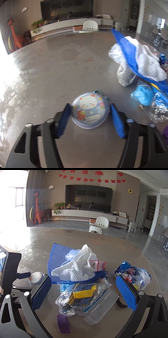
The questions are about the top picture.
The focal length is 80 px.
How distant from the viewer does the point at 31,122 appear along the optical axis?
4.56 inches

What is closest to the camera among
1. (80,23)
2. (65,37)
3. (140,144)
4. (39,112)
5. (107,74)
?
(140,144)

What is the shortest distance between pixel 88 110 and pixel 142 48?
16.7 centimetres

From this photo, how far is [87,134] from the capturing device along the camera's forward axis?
4.11 inches

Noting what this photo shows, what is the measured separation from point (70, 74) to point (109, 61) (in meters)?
0.12

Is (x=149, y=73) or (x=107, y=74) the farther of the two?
(x=107, y=74)

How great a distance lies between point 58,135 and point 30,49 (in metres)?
0.51

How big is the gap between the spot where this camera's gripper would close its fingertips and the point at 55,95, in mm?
75

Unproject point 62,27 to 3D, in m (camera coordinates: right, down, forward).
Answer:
(-0.693, -1.753, 1.977)

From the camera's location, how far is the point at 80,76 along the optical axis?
0.18 m

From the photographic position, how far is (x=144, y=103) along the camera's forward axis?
107mm

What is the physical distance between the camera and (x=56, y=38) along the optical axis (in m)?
0.43

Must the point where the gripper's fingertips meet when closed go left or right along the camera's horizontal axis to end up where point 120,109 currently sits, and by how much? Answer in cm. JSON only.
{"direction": "right", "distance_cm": 5.6}

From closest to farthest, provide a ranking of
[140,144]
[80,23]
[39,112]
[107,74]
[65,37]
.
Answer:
1. [140,144]
2. [39,112]
3. [107,74]
4. [65,37]
5. [80,23]

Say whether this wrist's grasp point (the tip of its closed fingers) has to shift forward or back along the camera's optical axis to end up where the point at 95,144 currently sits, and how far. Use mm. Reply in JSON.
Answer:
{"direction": "back", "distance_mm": 36}

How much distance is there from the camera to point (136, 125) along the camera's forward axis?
0.06m

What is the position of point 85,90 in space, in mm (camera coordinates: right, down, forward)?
(3, 13, 158)

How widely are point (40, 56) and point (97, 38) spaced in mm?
297

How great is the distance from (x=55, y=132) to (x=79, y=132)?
5.6 centimetres

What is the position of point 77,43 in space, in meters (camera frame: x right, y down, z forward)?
(-0.032, -0.182, 0.327)

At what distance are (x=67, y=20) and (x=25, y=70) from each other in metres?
2.40

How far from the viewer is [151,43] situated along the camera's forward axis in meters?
1.83

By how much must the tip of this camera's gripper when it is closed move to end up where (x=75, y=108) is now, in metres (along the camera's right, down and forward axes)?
(-0.022, -0.003, -0.018)

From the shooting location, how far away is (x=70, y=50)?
0.925ft

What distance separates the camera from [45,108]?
0.14 m

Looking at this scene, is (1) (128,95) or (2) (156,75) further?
(1) (128,95)
